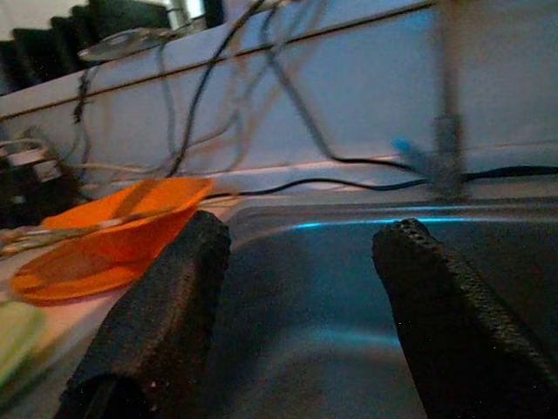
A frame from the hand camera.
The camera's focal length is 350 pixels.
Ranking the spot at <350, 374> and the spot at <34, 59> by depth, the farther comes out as the spot at <34, 59>.
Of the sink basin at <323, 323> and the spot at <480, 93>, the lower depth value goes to the spot at <480, 93>.
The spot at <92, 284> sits 36cm from the camera.
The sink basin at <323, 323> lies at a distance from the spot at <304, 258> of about 9cm.
